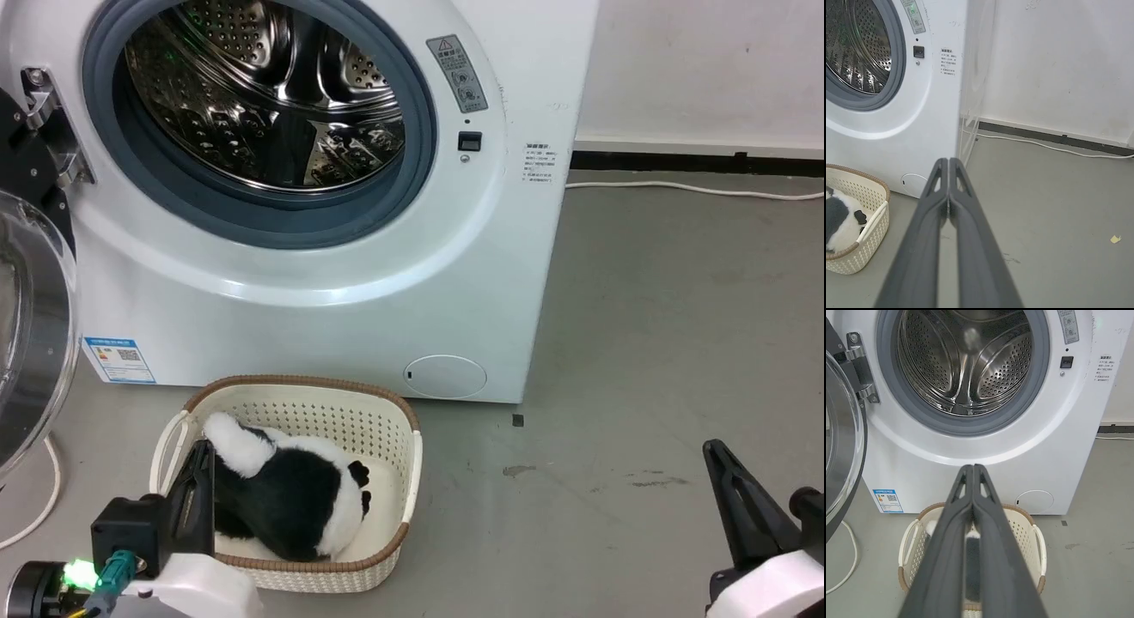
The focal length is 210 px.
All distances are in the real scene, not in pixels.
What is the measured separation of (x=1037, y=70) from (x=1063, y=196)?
0.503 metres

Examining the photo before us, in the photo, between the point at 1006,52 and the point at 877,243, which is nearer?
the point at 877,243

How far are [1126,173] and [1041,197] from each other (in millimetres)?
414

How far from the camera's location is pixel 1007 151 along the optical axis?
0.992 metres

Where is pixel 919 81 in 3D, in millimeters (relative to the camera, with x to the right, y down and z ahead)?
(-133, -160, 446)

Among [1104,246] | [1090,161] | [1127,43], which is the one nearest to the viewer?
[1104,246]

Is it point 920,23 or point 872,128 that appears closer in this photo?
point 920,23

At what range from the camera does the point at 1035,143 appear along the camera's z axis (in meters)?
1.056

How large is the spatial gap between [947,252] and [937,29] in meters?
0.541

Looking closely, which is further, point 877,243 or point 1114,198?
point 1114,198

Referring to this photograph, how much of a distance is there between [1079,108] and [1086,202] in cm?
39.3

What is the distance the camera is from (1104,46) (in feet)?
2.660

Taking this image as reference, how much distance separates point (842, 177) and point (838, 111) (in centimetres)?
20.0

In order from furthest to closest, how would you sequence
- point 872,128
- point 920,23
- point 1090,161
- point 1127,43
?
1. point 1090,161
2. point 1127,43
3. point 872,128
4. point 920,23

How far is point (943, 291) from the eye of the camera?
500 mm

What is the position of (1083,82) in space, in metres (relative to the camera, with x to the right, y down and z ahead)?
(0.401, -0.281, 0.897)

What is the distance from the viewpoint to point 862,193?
59.5 cm

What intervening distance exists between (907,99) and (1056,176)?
66.2 centimetres

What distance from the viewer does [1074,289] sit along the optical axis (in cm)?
57.4

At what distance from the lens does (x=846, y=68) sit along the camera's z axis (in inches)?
22.80

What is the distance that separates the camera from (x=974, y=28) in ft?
1.393

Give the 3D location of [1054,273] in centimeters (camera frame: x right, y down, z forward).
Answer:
(19.4, 31.8, 59.6)

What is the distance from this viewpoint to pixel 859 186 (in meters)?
0.585
